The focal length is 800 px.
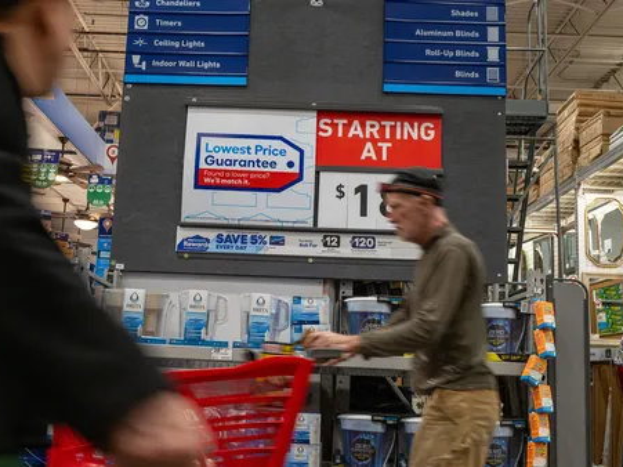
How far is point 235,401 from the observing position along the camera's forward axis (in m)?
1.96

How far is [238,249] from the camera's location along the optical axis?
5.31m

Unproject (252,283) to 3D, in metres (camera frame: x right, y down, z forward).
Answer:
(-0.40, 0.34, 5.35)

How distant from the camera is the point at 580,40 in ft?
62.5

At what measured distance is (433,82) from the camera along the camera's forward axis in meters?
5.57

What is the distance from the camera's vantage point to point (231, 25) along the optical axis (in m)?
5.63

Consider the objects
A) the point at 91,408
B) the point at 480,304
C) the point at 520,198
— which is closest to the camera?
the point at 91,408

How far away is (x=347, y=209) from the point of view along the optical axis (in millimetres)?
5318

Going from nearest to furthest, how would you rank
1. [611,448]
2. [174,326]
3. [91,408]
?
[91,408] < [174,326] < [611,448]

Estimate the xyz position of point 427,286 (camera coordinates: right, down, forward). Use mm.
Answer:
(460, 211, 3182)

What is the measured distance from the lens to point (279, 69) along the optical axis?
5613 mm

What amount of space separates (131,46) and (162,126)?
2.02ft

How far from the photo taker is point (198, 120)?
5.47 m

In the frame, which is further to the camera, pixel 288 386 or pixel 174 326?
pixel 174 326

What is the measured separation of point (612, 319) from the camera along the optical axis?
510 inches

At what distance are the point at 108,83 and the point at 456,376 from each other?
21.1 meters

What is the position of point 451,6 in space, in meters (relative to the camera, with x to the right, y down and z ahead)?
(0.98, -1.59, 5.61)

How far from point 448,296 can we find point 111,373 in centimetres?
240

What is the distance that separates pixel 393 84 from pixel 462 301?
2.73m

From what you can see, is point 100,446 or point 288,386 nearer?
point 100,446

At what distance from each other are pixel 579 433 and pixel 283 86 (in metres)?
2.94

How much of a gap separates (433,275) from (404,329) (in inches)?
11.0
